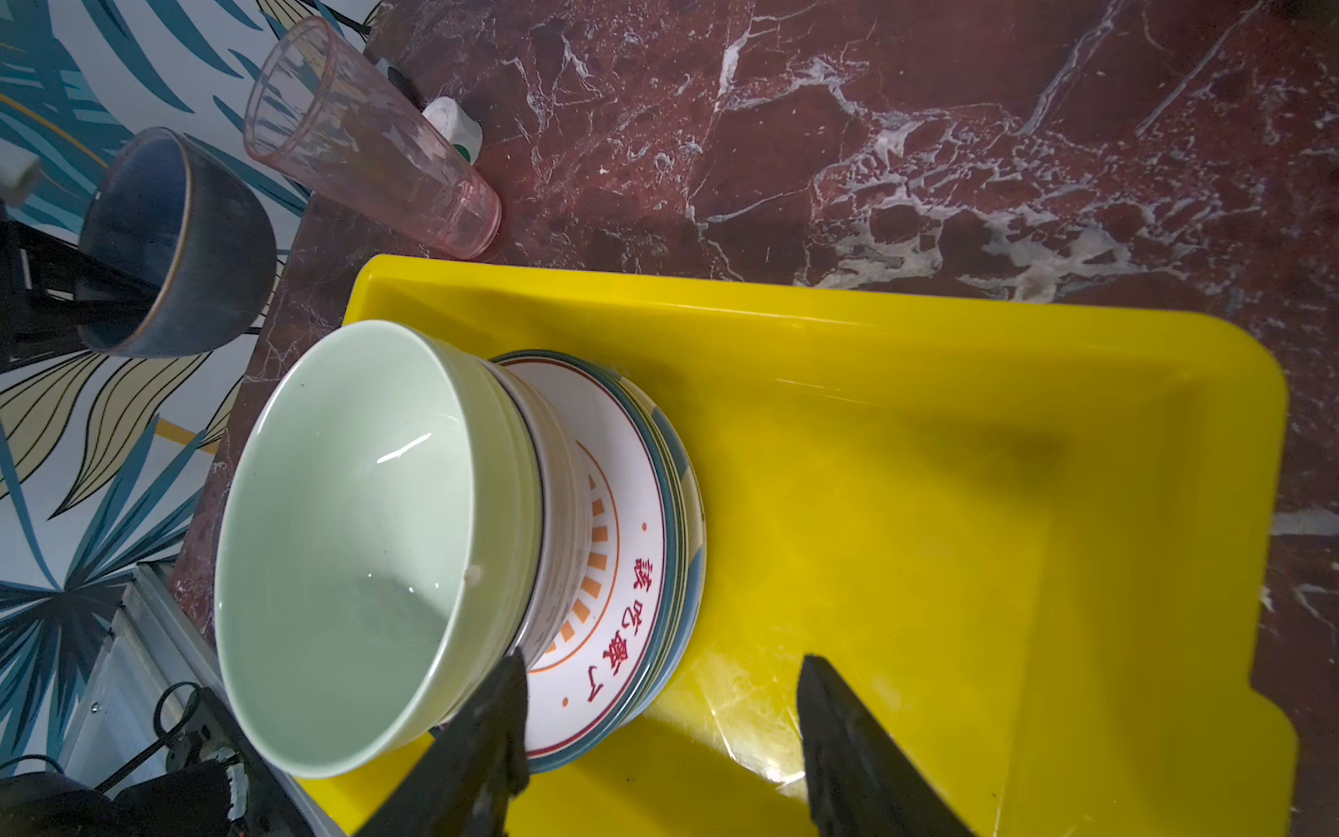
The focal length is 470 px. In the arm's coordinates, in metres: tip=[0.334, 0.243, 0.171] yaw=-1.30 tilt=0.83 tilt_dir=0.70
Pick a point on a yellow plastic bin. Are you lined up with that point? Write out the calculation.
Yellow plastic bin: at (942, 326)
Spot straight below the gripper: (785, 600)
Gap right in the picture ~ 0.069 m
Gap up in the picture ~ 0.081 m
Picture right, in the arm's axes = (cos(yaw), sin(yaw)) = (cos(-1.30), sin(-1.30)) = (0.267, -0.964)
Picture up, in the arm's axes = (-sin(yaw), cos(yaw)) = (0.964, 0.267)
Move = gap right * picture right + gap up * picture up = 0.069 * (0.267, -0.964) + 0.081 * (0.964, 0.267) = (0.097, -0.045) m
Target = tip + move = (0.334, 0.243) + (0.097, -0.045) = (0.431, 0.198) m
Length of the move = sqrt(0.097**2 + (-0.045)**2) = 0.107 m
Lined up (within 0.02 m)? 0.107 >= 0.02, so no
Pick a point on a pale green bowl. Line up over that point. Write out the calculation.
Pale green bowl: at (347, 536)
Spot straight below the gripper: (785, 600)
Gap right in the picture ~ -0.191 m
Gap up in the picture ~ 0.031 m
Picture right, in the arm's axes = (cos(yaw), sin(yaw)) = (cos(-1.30), sin(-1.30)) = (0.267, -0.964)
Picture up, in the arm's axes = (-sin(yaw), cos(yaw)) = (0.964, 0.267)
Move = gap right * picture right + gap up * picture up = -0.191 * (0.267, -0.964) + 0.031 * (0.964, 0.267) = (-0.021, 0.192) m
Target = tip + move = (0.334, 0.243) + (-0.021, 0.192) = (0.313, 0.435) m
Length of the move = sqrt((-0.021)**2 + 0.192**2) = 0.193 m
Lined up before the move (within 0.02 m)? 0.193 >= 0.02, so no
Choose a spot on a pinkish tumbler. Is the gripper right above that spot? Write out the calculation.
Pinkish tumbler: at (370, 138)
Spot straight below the gripper: (785, 600)
Gap right in the picture ~ -0.201 m
Gap up in the picture ~ 0.244 m
Picture right, in the arm's axes = (cos(yaw), sin(yaw)) = (cos(-1.30), sin(-1.30)) = (0.267, -0.964)
Picture up, in the arm's axes = (-sin(yaw), cos(yaw)) = (0.964, 0.267)
Move = gap right * picture right + gap up * picture up = -0.201 * (0.267, -0.964) + 0.244 * (0.964, 0.267) = (0.182, 0.259) m
Target = tip + move = (0.334, 0.243) + (0.182, 0.259) = (0.516, 0.502) m
Length of the move = sqrt(0.182**2 + 0.259**2) = 0.317 m
Lined up (within 0.02 m)? 0.317 >= 0.02, so no
